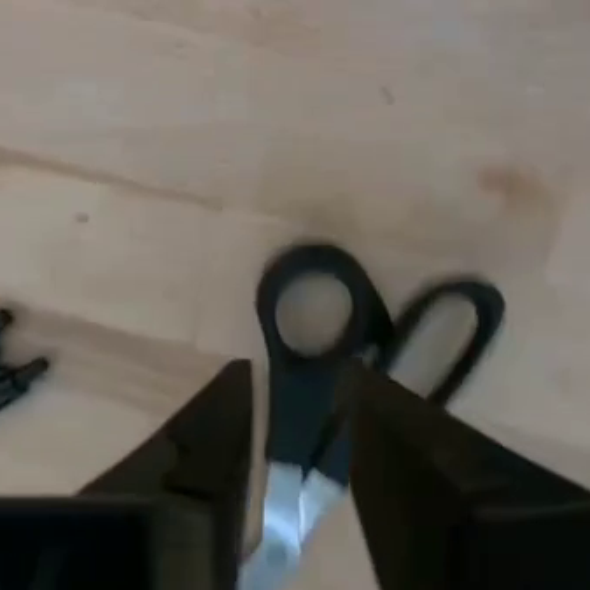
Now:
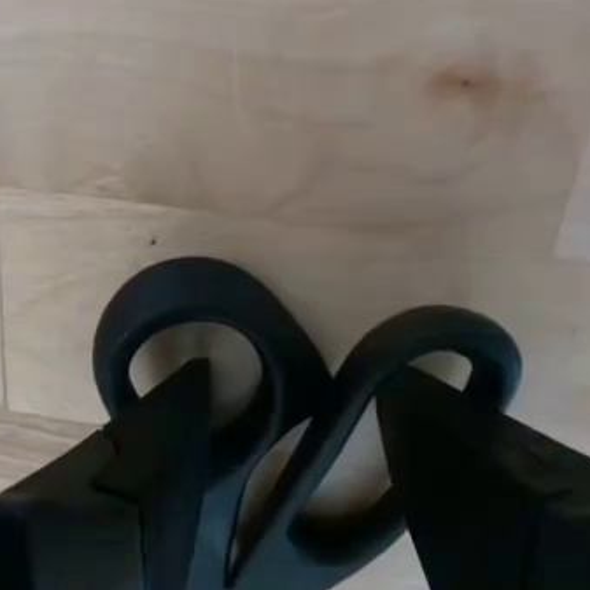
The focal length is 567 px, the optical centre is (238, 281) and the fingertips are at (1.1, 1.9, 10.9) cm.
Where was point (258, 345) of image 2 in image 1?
[352, 294]
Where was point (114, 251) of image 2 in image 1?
[283, 247]
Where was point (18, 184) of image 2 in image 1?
[234, 205]
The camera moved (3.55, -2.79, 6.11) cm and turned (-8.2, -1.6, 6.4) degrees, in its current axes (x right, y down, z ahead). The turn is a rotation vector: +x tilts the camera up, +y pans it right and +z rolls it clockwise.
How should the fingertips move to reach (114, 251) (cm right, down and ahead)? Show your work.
Same point in image 1: (283, 247)
Lens distortion: small
Corrected for the turn = (283, 247) rotated by (8.2, 1.6, -6.4) degrees = (291, 158)
Parallax in x = 291 − 114 = 177 px
Pixels from centre = 291 − 238 = 53 px
Depth = (focal length × move right − pixels from centre × move ahead) ÷ parallax = (567 × 3.55 − 53 × 6.11) ÷ 177 = (2012.85 − 323.83) ÷ 177 = 1689.02 ÷ 177 = 9.5 cm
Right of the camera = (x − centre x) × depth ÷ focal length = (114 − 238) × 9.5 ÷ 567 = -2.1 cm
Down from the camera = (y − centre y) × depth ÷ focal length = (251 − 281) × 9.5 ÷ 567 = -0.5 cm
Offset = (right, down, depth) − fingertips = (-2.1, -0.5, 9.5) − (1.1, 1.9, 10.9) = (-3.2, -2.4, -1.4) cm
If I closed now, would that point be between the fingertips? no
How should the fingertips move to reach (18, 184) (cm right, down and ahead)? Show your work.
Same point in image 1: (234, 205)
Lens distortion: small
Corrected for the turn = (234, 205) rotated by (8.2, 1.6, -6.4) degrees = (237, 120)
Parallax in x = 237 − 18 = 219 px
Pixels from centre = 237 − 238 = -1 px
Depth = (focal length × move right − pixels from centre × move ahead) ÷ parallax = (567 × 3.55 − (-1) × 6.11) ÷ 219 = (2012.85 − (-6.11)) ÷ 219 = 2018.96 ÷ 219 = 9.2 cm
Right of the camera = (x − centre x) × depth ÷ focal length = (18 − 238) × 9.2 ÷ 567 = -3.6 cm
Down from the camera = (y − centre y) × depth ÷ focal length = (184 − 281) × 9.2 ÷ 567 = -1.6 cm
Offset = (right, down, depth) − fingertips = (-3.6, -1.6, 9.2) − (1.1, 1.9, 10.9) = (-4.7, -3.5, -1.7) cm
If I closed now, would that point be between the fingertips? no
